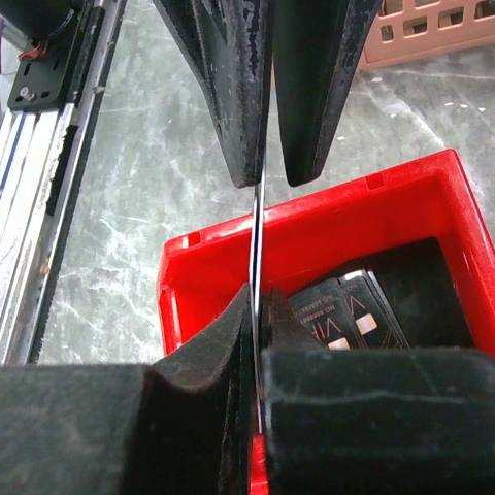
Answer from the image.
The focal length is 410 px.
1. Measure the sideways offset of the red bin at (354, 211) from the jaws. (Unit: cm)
Right 3.7 centimeters
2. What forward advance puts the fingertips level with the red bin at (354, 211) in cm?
About 4.8 centimeters
